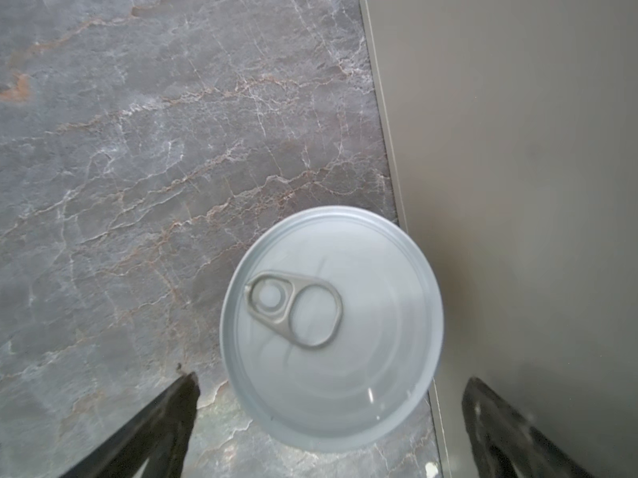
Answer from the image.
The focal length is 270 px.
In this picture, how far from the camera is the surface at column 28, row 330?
0.132 m.
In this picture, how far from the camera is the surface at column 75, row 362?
0.134 m.
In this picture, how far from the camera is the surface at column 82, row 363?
0.134 m.
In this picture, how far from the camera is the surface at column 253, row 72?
0.152 m.
